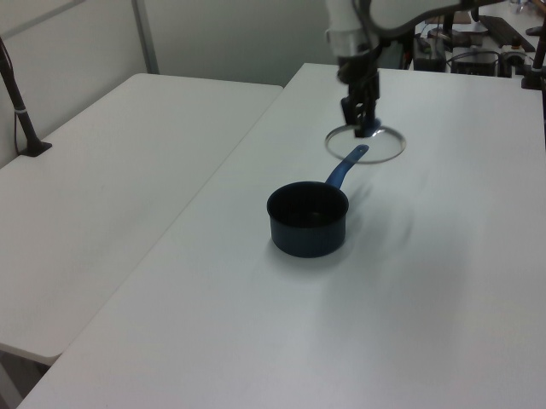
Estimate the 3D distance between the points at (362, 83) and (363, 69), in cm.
4.0
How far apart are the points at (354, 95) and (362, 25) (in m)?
0.13
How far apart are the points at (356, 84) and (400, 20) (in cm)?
19.7
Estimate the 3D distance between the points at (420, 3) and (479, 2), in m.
0.09
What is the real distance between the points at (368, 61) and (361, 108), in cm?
9.6
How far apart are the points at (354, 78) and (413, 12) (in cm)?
20.4
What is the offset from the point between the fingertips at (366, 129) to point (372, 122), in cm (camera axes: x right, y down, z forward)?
1.6, -1.9, 1.5
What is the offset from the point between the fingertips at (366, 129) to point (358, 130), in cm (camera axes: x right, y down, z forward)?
-2.3, 0.7, -4.0
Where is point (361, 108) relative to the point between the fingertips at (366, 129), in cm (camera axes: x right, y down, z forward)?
-2.2, -3.3, -6.3
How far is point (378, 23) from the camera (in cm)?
83.3
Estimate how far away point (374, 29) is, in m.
0.85
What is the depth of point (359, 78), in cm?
99.6
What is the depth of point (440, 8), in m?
0.81
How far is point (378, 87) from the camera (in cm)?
108.9
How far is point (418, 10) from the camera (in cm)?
81.1
